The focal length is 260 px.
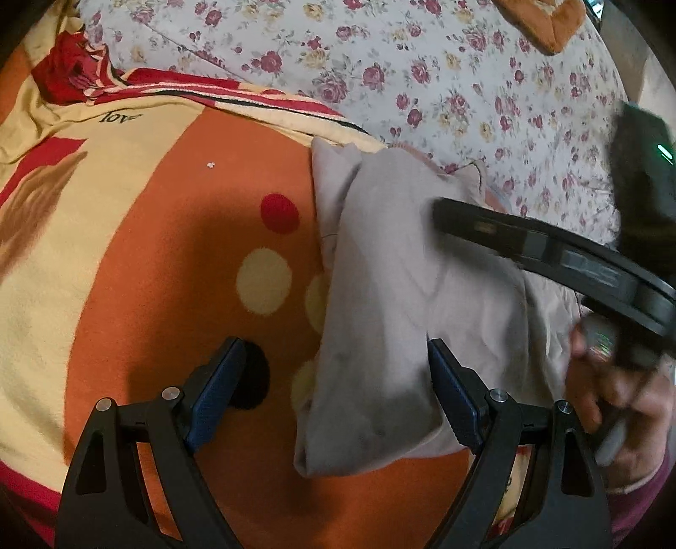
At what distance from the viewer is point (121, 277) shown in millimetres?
96

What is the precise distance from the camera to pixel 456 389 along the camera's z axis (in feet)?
0.244

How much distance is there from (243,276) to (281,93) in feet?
0.680

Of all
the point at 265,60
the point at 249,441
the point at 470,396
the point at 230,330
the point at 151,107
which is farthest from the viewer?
the point at 265,60

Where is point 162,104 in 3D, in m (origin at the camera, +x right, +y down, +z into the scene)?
(-0.157, -0.157, 0.160)

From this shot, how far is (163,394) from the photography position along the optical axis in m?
0.066

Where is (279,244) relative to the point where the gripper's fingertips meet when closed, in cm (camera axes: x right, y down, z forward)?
(-3.2, -5.4, 2.1)

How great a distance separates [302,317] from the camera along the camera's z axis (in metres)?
0.137

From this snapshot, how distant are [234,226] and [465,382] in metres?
0.139

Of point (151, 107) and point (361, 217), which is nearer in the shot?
point (361, 217)

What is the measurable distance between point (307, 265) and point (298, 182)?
2.89 inches

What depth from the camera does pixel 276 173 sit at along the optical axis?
0.593ft

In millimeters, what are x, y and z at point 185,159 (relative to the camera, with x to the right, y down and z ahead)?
(-103, -81, 146)

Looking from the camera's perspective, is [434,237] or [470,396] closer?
[470,396]

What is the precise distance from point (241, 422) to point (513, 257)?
140mm

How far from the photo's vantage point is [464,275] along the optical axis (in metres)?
0.116

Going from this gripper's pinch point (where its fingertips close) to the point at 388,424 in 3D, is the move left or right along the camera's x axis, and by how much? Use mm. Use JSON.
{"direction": "right", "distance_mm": 20}

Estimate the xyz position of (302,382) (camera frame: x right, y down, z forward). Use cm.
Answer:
(-1.6, 5.2, 12.0)

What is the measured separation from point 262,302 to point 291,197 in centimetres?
8.3

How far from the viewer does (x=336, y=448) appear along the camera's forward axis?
7.6cm

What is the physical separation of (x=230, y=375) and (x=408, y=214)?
0.106 meters

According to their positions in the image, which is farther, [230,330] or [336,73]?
[336,73]

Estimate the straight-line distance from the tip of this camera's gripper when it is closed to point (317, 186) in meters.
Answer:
0.109

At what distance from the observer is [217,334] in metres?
0.111

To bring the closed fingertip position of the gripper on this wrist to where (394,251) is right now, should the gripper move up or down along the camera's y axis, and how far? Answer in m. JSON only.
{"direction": "up", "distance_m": 0.045}

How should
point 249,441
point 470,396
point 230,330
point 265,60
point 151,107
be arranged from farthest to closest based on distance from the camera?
point 265,60 > point 151,107 > point 230,330 > point 249,441 > point 470,396

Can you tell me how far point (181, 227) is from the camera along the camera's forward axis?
0.124 metres
